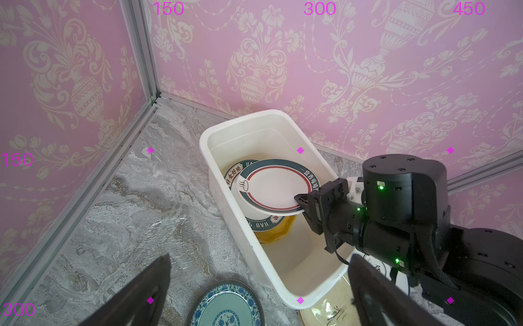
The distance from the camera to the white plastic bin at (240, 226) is 28.9 centimeters.
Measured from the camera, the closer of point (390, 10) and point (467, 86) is point (390, 10).
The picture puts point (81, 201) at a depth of 41.5 centimeters.
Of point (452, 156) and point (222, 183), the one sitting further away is point (452, 156).
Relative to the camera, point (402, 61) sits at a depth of 45.1 centimeters.
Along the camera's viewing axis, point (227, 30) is 46.5 centimeters out.
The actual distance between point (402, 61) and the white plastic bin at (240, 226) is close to 52.7 centimeters.
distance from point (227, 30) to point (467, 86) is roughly 62.9 centimeters
